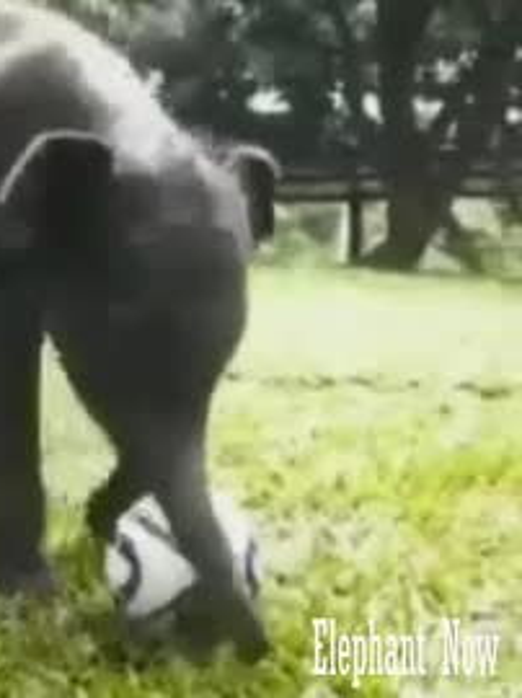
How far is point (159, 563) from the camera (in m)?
5.268
